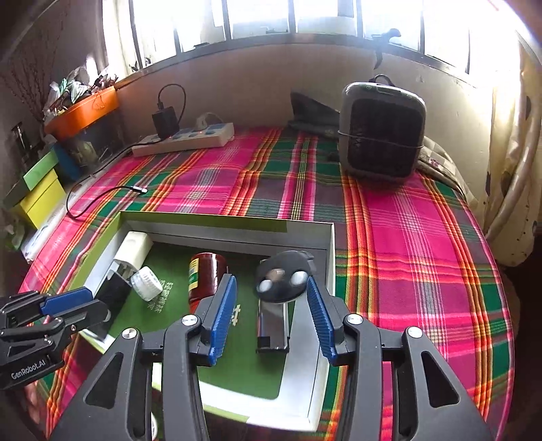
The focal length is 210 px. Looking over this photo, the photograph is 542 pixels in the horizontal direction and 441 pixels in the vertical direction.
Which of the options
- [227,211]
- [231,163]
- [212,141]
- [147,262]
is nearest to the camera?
[147,262]

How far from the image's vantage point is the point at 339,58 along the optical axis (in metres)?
0.292

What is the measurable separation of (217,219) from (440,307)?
222mm

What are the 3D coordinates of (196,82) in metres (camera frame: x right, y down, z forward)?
(-0.172, -0.342, 0.383)

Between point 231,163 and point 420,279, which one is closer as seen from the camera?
point 420,279

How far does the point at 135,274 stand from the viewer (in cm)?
15.0

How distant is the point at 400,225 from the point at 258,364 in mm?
201

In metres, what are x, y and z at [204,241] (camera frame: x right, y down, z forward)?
(-0.065, 0.013, 0.199)

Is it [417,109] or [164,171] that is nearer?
[417,109]

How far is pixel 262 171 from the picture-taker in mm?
293

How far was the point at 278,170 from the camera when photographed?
0.958 ft

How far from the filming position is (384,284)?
0.158 meters

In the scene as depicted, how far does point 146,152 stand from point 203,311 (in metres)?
0.465

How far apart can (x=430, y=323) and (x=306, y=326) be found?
11.2 cm

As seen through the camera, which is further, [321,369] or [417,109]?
[417,109]

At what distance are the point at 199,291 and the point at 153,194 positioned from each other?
217 millimetres

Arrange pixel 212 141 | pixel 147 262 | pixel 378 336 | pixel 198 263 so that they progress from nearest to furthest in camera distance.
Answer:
pixel 378 336
pixel 198 263
pixel 147 262
pixel 212 141

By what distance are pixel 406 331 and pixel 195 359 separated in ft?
0.280

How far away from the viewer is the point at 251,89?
1.250ft

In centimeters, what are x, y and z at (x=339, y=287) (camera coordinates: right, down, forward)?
(5.8, 5.0, 16.2)

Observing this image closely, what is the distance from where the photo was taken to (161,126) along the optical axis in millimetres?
378

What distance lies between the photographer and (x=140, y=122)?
0.470m

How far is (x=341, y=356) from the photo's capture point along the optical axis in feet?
0.210
